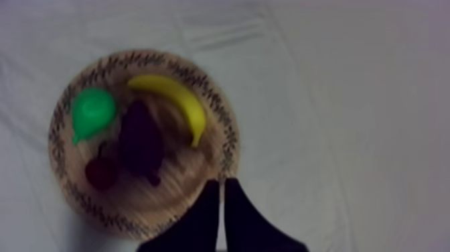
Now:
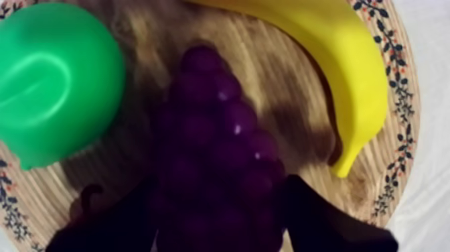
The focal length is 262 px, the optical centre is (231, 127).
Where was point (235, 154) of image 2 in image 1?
[148, 129]
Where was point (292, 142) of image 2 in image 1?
[173, 136]
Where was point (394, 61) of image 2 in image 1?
[215, 102]
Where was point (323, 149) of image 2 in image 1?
[186, 140]
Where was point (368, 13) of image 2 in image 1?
[199, 85]
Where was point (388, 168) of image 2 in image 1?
[223, 146]
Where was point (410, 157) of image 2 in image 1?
[236, 142]
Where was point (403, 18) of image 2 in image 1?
[222, 84]
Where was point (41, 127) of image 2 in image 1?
[98, 117]
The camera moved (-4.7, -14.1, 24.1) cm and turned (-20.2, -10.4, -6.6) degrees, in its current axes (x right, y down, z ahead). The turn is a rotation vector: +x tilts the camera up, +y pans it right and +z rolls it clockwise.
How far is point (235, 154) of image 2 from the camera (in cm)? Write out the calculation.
In image 1: (148, 129)
Lens distortion: small
Without the rotation = (148, 129) rotated by (20.2, 10.4, 6.6) degrees = (200, 27)
Shift in y = 27 - 154 = -127 px
Pixels from centre = 27 - 127 = -100 px
Depth = (focal length × move down - pixels from centre × move ahead) / shift = (262 × (-14.1) - (-100) × 24.1) / (-127) = (-3694.2 - (-2410)) / (-127) = -1284.2 / (-127) = 10.1 cm
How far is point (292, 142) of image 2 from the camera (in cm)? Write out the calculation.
In image 1: (173, 136)
Lens distortion: small
Without the rotation = (173, 136) rotated by (20.2, 10.4, 6.6) degrees = (225, 37)
Shift in y = 37 - 142 = -105 px
Pixels from centre = 37 - 127 = -90 px
Depth = (focal length × move down - pixels from centre × move ahead) / shift = (262 × (-14.1) - (-90) × 24.1) / (-105) = (-3694.2 - (-2169)) / (-105) = -1525.2 / (-105) = 14.5 cm
